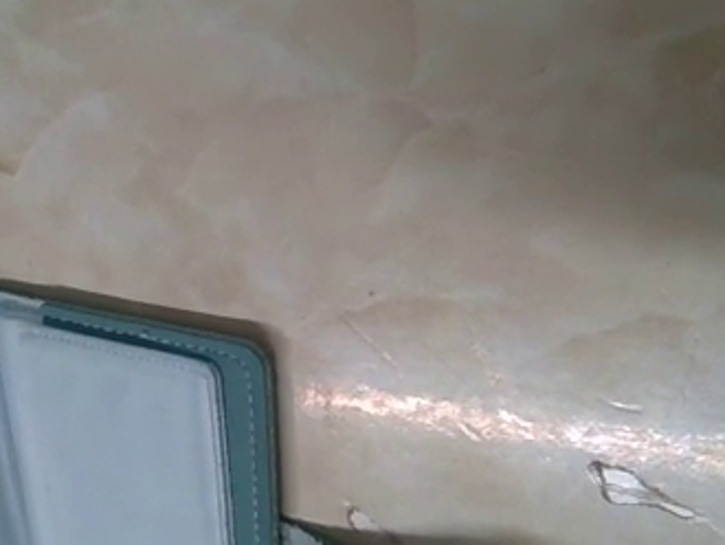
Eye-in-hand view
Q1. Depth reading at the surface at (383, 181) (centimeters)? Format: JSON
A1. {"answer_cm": 14.5}

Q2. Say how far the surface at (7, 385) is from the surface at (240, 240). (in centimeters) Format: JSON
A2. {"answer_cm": 7.1}

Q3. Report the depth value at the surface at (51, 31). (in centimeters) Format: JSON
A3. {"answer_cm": 16.5}

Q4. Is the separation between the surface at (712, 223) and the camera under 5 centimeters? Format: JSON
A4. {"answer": false}

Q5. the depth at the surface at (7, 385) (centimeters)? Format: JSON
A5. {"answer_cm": 18.9}

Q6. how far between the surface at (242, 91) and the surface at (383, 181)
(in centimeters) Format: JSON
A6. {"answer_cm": 3.0}

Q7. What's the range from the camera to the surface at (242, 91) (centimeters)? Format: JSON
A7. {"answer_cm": 15.1}

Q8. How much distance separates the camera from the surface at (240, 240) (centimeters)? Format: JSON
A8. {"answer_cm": 16.1}

